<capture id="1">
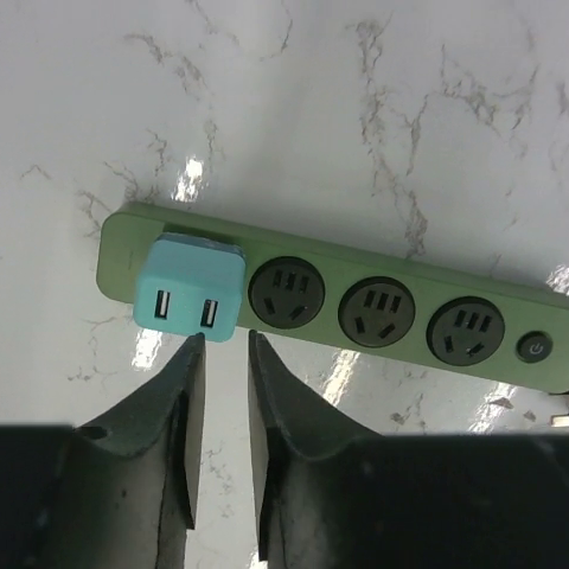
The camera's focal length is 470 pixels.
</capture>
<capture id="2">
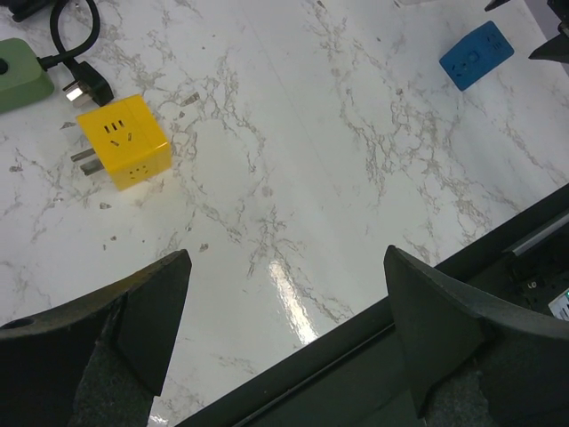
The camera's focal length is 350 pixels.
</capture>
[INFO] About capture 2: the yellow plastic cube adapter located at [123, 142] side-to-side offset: Left by 0.143 m
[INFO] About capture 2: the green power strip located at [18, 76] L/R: Left
